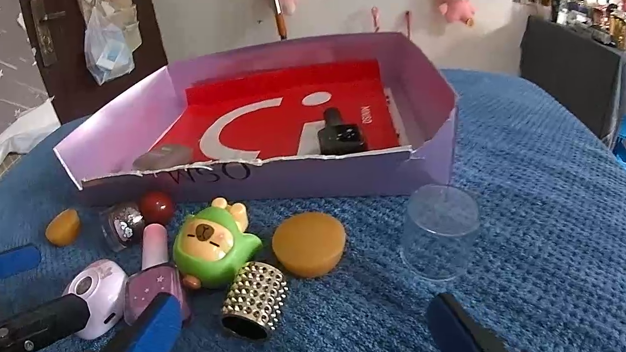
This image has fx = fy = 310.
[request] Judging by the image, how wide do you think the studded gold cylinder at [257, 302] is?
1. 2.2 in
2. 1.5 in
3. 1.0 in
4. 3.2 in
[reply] 3.
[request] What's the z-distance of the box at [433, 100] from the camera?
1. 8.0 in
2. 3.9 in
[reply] 1.
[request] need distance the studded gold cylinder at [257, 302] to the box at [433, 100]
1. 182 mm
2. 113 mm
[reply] 1.
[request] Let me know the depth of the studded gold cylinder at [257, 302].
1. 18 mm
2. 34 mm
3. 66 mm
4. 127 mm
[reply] 4.
